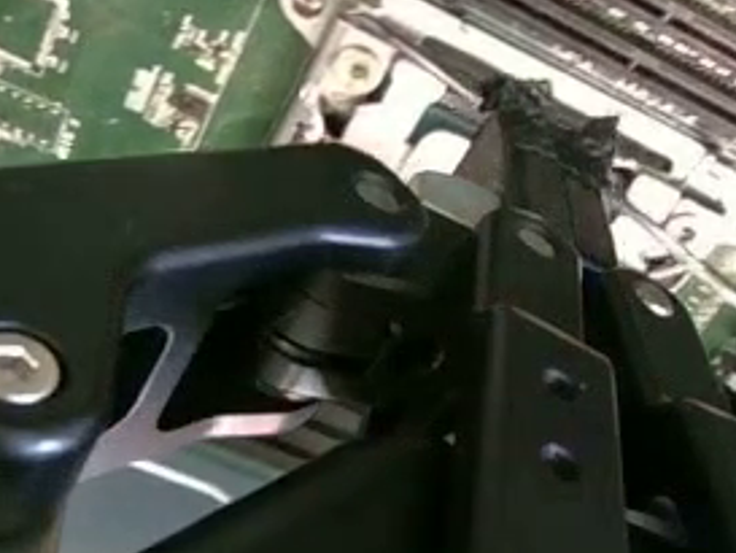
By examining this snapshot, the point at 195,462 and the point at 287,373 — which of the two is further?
the point at 195,462

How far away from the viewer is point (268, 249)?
9.9 centimetres

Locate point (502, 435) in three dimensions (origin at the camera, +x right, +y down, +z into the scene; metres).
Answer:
(0.010, 0.012, 0.081)

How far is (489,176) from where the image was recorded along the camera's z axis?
142 mm

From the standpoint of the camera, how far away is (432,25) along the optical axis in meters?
0.182

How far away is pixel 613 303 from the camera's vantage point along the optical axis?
0.118m

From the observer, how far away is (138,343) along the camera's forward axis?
96 millimetres

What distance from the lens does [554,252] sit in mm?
120

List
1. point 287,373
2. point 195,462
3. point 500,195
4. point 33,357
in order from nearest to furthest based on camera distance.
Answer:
1. point 33,357
2. point 287,373
3. point 500,195
4. point 195,462

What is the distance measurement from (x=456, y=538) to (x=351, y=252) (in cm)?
3.8

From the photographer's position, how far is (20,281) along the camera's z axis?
0.264 feet

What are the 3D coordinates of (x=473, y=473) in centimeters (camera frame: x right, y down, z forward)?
(0.8, 1.4, 7.8)

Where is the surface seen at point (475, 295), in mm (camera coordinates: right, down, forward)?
(11, 2, 105)

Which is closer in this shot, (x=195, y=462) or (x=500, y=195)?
(x=500, y=195)

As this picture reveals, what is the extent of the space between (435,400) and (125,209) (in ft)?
0.106

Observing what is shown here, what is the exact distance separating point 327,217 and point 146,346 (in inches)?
0.85

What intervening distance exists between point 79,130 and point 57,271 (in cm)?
12.9

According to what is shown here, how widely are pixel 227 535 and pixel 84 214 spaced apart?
3.2 cm

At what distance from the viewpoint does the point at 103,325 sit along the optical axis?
80 mm

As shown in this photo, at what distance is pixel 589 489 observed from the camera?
0.080m

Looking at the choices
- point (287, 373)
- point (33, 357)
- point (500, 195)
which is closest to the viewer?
point (33, 357)

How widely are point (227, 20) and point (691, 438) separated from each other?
0.123 meters

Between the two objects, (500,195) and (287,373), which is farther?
(500,195)
